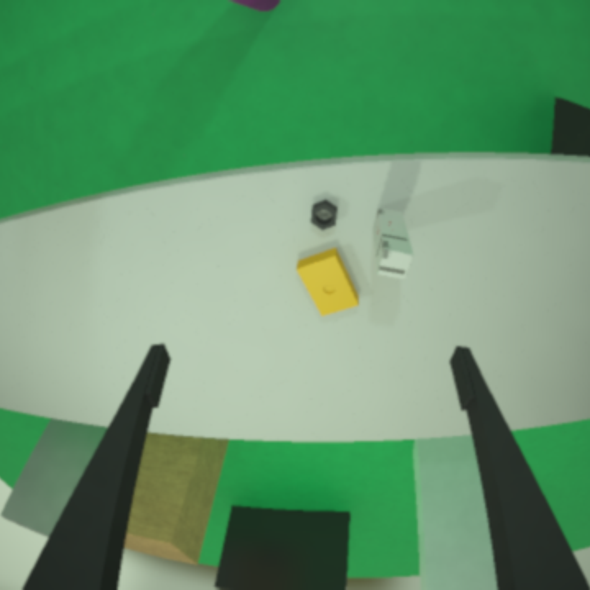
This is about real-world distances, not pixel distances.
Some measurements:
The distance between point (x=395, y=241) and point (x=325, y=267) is 13.0 centimetres.
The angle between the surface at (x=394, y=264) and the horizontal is 0°.
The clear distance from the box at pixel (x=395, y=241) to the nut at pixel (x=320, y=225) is 4.9 centimetres.
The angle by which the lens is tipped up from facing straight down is 37°.
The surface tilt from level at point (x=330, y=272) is 1°.
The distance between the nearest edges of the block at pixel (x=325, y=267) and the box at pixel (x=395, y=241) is 5.6 centimetres.
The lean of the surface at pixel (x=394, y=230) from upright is 0°.
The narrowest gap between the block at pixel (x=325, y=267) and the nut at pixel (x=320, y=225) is 3.7 centimetres.
